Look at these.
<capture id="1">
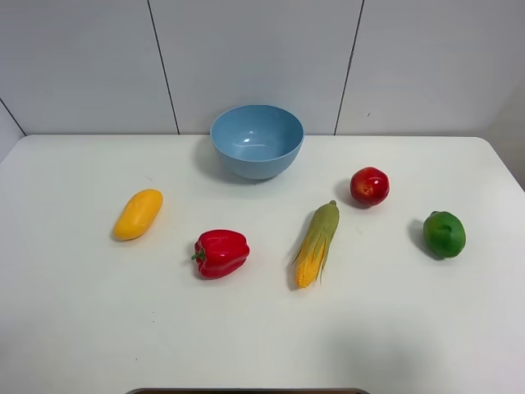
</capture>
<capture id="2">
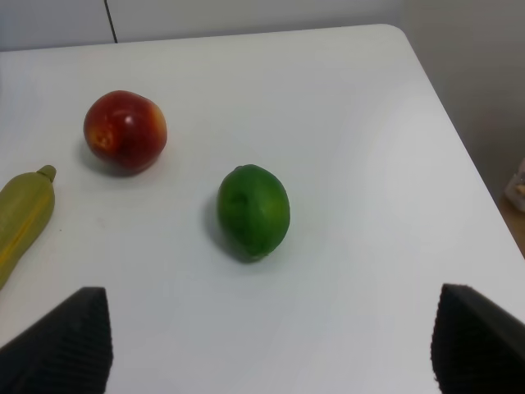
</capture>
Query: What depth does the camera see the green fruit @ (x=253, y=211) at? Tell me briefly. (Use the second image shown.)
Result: The green fruit @ (x=253, y=211) sits 16.6 inches from the camera.
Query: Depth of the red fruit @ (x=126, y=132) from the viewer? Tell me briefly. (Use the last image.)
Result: The red fruit @ (x=126, y=132) is at a depth of 18.9 inches.
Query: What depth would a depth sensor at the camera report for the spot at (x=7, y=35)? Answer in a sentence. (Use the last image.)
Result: The distance from the camera to the spot at (x=7, y=35) comes out to 25.6 inches.
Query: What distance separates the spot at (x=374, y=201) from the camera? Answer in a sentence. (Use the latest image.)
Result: Along the camera's viewing axis, the spot at (x=374, y=201) is 20.0 inches out.
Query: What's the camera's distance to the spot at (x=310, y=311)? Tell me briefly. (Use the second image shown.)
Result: The spot at (x=310, y=311) sits 16.8 inches from the camera.
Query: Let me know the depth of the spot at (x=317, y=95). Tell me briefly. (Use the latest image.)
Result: The depth of the spot at (x=317, y=95) is 24.3 inches.
